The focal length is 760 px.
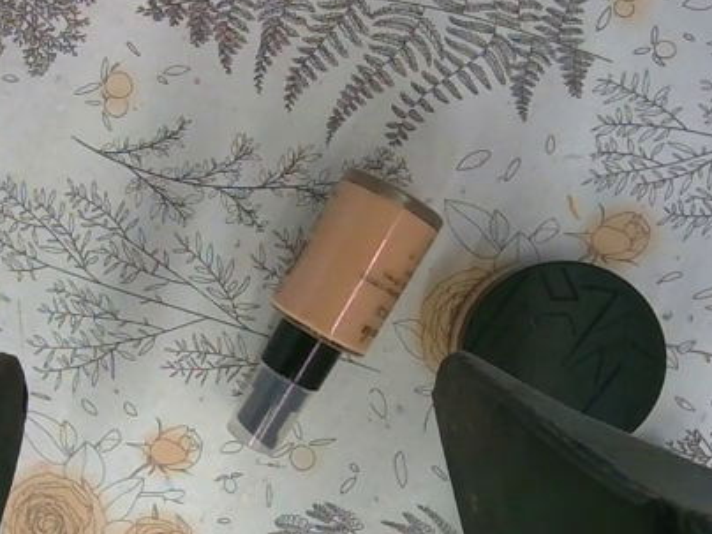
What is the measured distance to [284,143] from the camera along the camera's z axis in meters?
0.271

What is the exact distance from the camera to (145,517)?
0.891 feet

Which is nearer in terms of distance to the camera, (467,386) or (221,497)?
(467,386)

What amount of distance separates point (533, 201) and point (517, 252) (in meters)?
0.018

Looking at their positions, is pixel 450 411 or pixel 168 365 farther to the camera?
pixel 168 365

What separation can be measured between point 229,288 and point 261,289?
0.011m

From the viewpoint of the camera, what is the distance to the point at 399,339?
27.5 centimetres

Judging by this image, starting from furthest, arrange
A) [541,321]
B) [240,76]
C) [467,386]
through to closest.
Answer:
[240,76] → [541,321] → [467,386]

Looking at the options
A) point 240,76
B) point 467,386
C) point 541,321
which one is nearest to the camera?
point 467,386

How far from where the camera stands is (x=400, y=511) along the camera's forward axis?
0.907 ft

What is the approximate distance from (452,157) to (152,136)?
0.349ft

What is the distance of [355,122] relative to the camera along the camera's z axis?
0.893 feet

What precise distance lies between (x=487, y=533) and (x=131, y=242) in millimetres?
184

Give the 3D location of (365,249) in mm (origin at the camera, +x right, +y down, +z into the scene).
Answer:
(2, -5, 238)

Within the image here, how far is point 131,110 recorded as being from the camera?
0.268 meters

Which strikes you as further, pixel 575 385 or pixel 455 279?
pixel 455 279

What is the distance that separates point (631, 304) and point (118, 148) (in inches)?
7.04

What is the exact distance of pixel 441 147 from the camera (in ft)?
0.899

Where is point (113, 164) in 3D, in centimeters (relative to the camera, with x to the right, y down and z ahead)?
(-8.8, -3.7, 26.8)

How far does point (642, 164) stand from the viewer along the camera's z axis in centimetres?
27.8

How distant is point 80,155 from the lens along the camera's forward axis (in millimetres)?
267

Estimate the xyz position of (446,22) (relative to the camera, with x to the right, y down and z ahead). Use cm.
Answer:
(3.0, -8.5, 27.3)

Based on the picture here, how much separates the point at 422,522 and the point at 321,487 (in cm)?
3.7
